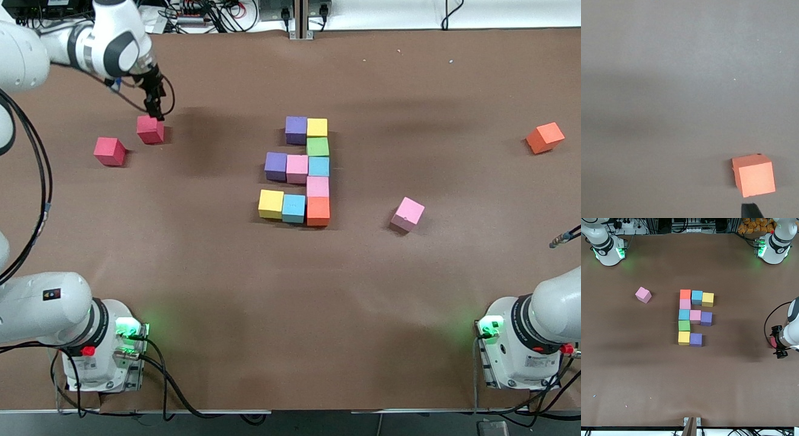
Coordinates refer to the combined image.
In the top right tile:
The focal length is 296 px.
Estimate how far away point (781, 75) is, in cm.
57.5
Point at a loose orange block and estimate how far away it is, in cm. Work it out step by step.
Position in the image: (755, 175)
Edge pixels: (750, 155), (757, 194)
Apparent size = √((757 - 750)² + (194 - 155)²) = 40 px
Actual size ≈ 7.5 cm
Depth = focal length × actual size / apparent size = 296 × 7.5 / 40 = 55.5 cm
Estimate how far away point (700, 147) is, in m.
0.593
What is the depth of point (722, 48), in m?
0.568
